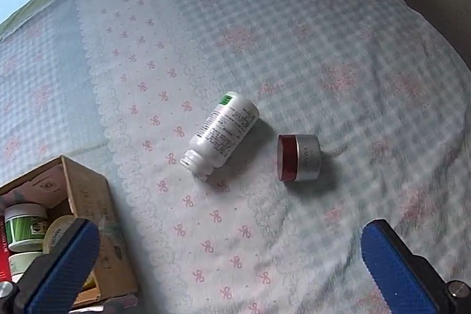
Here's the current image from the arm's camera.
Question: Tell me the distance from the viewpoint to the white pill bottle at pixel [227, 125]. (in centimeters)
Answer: About 35.0 centimeters.

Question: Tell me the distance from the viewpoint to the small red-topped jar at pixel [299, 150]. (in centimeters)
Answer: About 32.1 centimeters.

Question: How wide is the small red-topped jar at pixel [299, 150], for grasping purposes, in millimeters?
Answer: 47 millimeters or so.

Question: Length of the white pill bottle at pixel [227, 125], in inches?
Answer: close to 4.1 inches

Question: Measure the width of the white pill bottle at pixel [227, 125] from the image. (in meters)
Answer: About 0.046 meters, judging by the image.

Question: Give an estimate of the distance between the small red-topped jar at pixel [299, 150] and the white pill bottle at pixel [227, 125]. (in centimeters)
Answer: Just about 8.6 centimeters.

